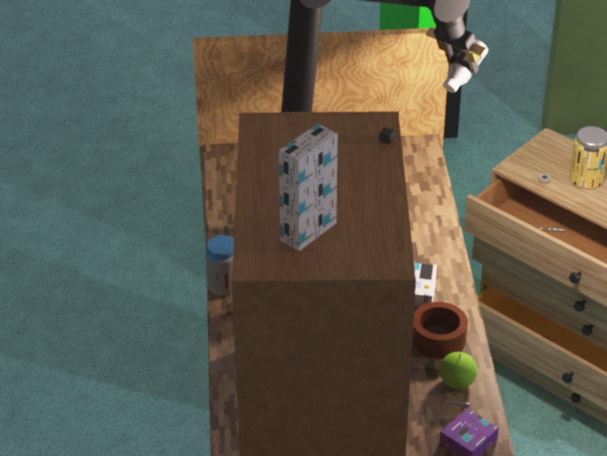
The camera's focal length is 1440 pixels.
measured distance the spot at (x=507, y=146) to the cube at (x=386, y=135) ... 2.4 m
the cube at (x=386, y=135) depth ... 2.3 m
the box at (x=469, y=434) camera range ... 2.5 m
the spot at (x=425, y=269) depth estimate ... 2.8 m
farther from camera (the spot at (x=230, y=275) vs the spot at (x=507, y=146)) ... The spot at (x=507, y=146)
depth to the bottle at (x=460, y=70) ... 2.9 m
